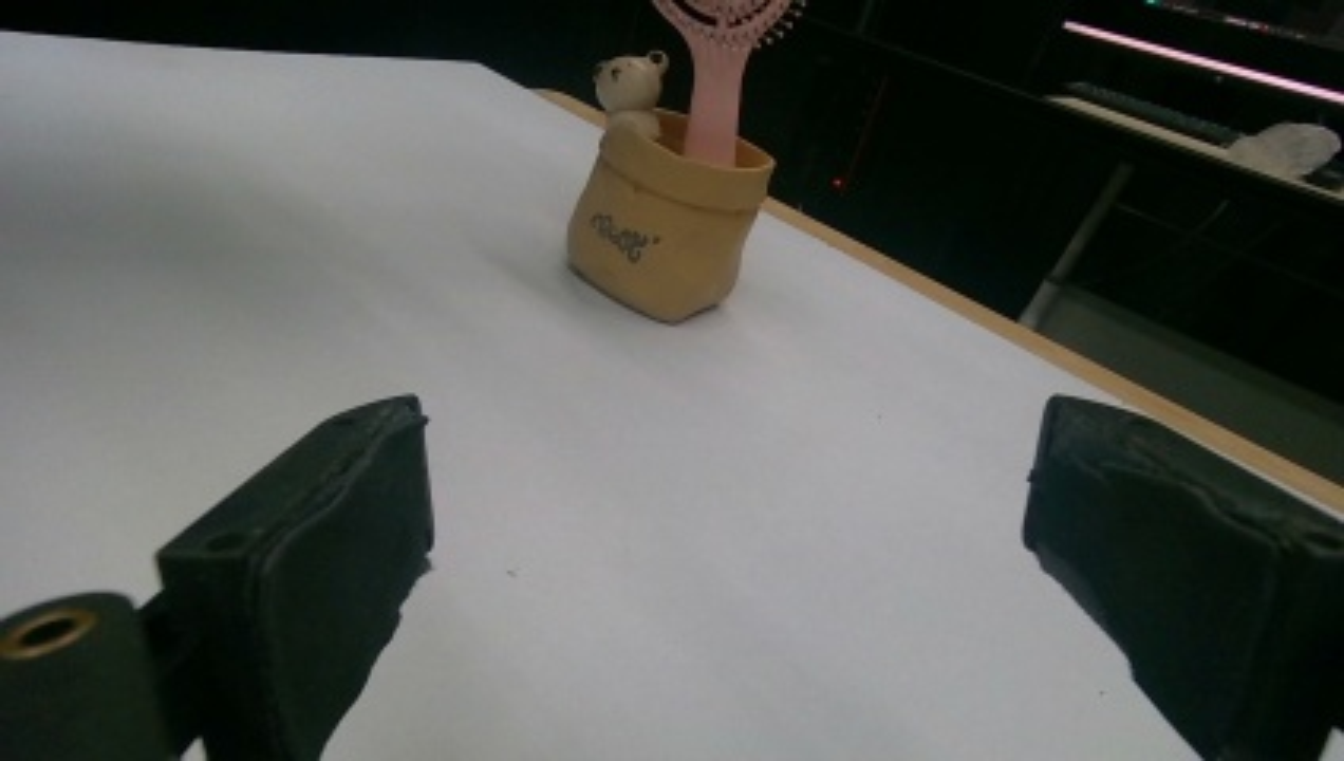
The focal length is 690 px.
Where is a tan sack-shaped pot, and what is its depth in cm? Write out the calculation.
Pixel: (664, 214)
Edge pixels: (587, 185), (744, 246)
Apparent size = sqrt((744 - 587)^2 + (246 - 185)^2) = 168 px
True size ≈ 7.7 cm
Distance = focal length * true size / apparent size = 690 * 7.7 / 168 = 31.6 cm
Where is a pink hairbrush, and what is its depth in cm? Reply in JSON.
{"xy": [730, 39], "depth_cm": 29.5}
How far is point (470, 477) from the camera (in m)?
0.211
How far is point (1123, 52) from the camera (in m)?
1.288
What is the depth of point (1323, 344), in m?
1.314
